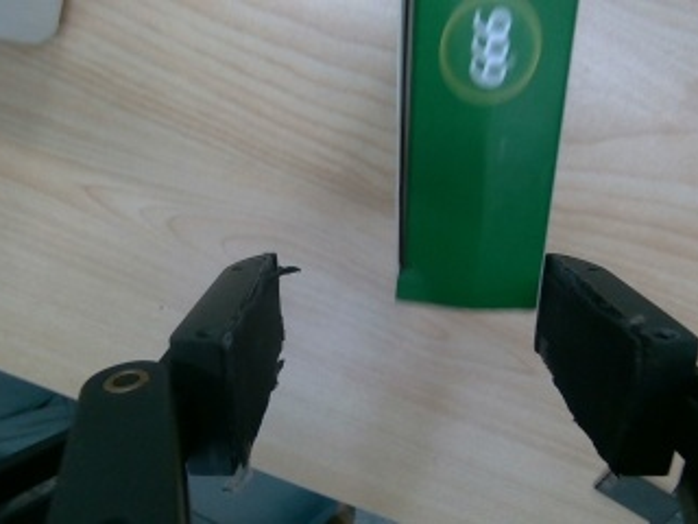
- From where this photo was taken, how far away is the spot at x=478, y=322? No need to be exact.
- 24 cm
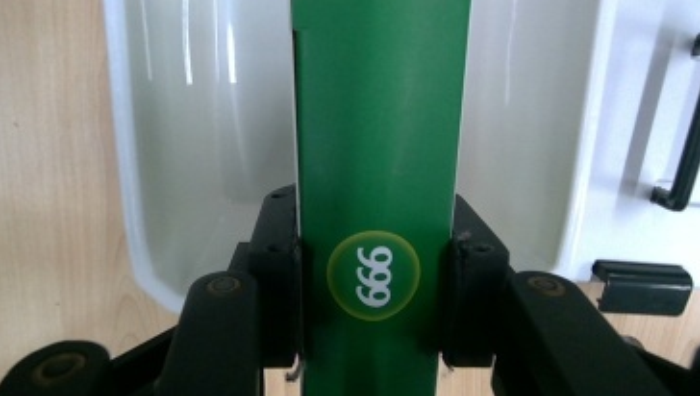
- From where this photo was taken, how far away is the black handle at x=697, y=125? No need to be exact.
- 24 cm
